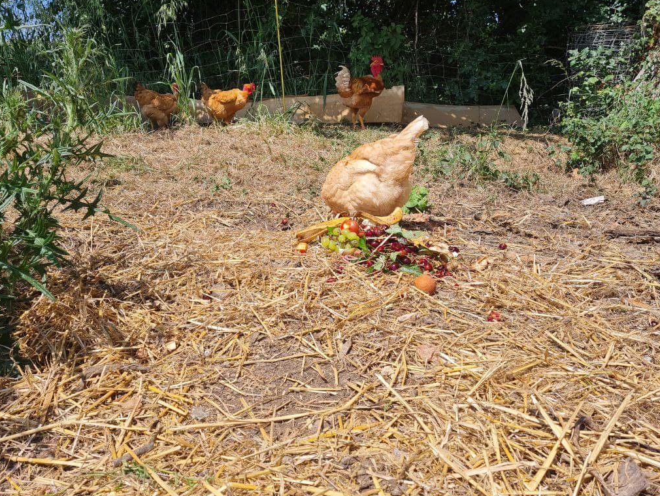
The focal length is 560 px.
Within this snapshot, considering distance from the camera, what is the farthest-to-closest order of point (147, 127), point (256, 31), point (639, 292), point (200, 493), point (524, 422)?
1. point (256, 31)
2. point (147, 127)
3. point (639, 292)
4. point (524, 422)
5. point (200, 493)

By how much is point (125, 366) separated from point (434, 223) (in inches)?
79.7

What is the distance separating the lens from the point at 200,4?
8.21 metres

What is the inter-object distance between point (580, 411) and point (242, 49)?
6.92 meters

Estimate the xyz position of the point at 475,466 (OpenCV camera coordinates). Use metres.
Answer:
(0.40, 0.61, 1.59)

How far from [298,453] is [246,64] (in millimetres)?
6703

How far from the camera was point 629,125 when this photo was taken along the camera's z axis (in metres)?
4.65

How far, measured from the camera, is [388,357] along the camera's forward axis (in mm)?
2069

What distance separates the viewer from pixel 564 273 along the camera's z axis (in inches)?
107

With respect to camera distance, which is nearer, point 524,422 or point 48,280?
point 524,422

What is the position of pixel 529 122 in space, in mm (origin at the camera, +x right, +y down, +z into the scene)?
(2749, -1737, 7714)

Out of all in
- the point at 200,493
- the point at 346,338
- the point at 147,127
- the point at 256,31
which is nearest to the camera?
the point at 200,493

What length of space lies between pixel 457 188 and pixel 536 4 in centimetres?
498

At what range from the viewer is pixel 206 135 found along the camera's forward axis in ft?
18.8

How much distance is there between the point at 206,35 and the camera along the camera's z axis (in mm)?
8165

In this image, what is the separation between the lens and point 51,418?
1.73 m

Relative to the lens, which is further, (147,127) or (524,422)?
(147,127)

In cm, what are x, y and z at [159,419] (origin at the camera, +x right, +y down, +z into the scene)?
(-54, 54, 177)

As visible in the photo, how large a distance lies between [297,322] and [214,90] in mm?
4928

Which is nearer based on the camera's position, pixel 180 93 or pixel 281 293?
pixel 281 293

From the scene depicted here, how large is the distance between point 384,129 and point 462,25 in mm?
2801

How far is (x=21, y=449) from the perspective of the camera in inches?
63.6

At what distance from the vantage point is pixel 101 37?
7063mm
